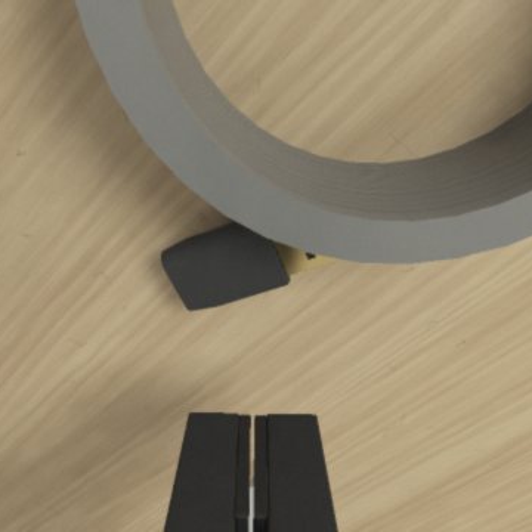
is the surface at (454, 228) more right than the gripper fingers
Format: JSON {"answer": true}
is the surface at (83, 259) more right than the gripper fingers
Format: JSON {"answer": false}
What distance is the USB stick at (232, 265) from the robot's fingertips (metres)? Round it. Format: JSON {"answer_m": 0.03}
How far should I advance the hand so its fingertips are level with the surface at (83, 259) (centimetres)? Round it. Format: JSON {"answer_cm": 3}
